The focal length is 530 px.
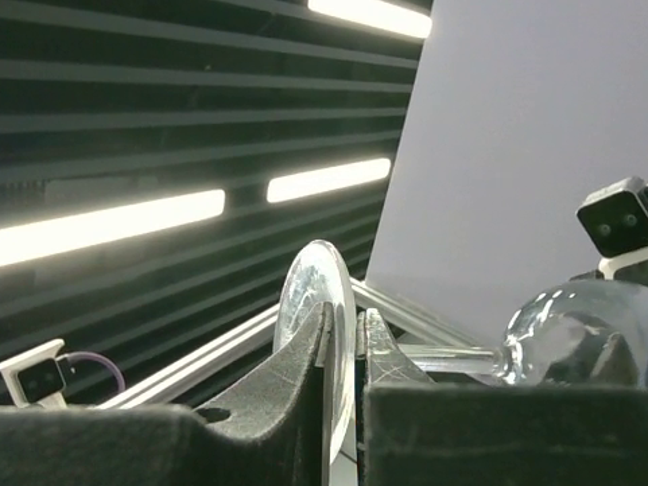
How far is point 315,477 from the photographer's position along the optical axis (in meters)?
0.107

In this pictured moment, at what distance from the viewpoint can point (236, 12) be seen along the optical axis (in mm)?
1909

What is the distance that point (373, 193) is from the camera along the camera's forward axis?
327.1cm

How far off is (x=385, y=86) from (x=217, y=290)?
1.402m

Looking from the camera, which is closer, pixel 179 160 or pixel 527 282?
pixel 527 282

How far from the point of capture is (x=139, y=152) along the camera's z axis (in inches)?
73.19

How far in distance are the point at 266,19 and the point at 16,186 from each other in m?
1.043

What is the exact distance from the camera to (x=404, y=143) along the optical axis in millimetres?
880

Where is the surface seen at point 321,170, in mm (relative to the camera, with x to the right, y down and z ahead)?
(-9, -368, 2707)

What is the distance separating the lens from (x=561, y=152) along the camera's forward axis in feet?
2.368

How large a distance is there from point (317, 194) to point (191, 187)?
840 millimetres

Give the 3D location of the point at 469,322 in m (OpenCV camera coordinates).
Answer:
(0.247, 0.135, 0.879)

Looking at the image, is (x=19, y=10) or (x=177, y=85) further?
(x=177, y=85)

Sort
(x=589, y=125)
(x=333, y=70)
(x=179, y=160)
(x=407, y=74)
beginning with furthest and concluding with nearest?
(x=407, y=74) > (x=333, y=70) > (x=179, y=160) > (x=589, y=125)

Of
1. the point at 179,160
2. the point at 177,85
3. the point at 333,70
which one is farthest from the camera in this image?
the point at 333,70

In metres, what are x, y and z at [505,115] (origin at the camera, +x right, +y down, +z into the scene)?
(0.268, -0.189, 0.760)

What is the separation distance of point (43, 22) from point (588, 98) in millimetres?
1355

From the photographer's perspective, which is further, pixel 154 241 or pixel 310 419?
pixel 154 241

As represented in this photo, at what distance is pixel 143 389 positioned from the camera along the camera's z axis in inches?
27.49

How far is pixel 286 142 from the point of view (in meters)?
2.415

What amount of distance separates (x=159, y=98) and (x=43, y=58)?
15.39 inches

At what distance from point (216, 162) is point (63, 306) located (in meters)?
0.758

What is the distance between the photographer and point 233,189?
2293 mm
